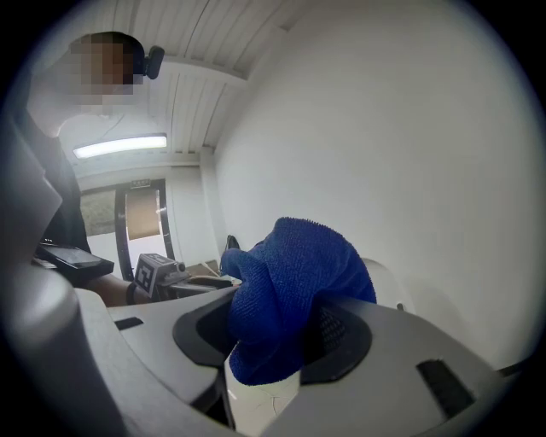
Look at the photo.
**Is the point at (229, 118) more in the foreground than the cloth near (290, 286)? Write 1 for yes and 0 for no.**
0

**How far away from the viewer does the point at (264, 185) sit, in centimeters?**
88.9

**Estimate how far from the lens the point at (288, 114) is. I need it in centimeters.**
65.6

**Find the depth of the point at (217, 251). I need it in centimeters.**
147.2

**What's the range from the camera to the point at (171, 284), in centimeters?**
19.1

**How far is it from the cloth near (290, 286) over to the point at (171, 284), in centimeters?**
25.2

